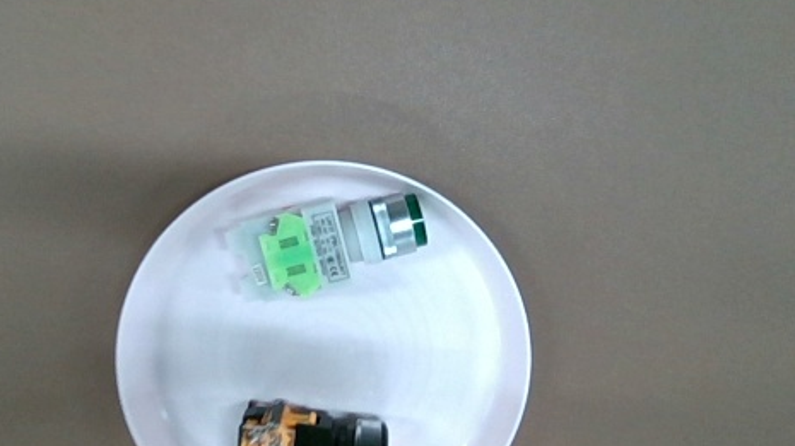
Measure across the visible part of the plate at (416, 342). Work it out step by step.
Real span ≈ 18.4 cm
Edge pixels: (117, 358), (529, 358)
Span in pixels = 529 − 117 = 412 px
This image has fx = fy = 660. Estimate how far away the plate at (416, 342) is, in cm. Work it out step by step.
Distance from the camera = focal length × real span / span in pixels = 660 × 18.4 / 412 = 29.5 cm
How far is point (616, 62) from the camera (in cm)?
28.7
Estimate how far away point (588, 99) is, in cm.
29.0
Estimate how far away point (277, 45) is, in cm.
28.8
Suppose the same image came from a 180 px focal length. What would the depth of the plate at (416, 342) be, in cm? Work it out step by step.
Distance from the camera = focal length × real span / span in pixels = 180 × 18.4 / 412 = 8.0 cm
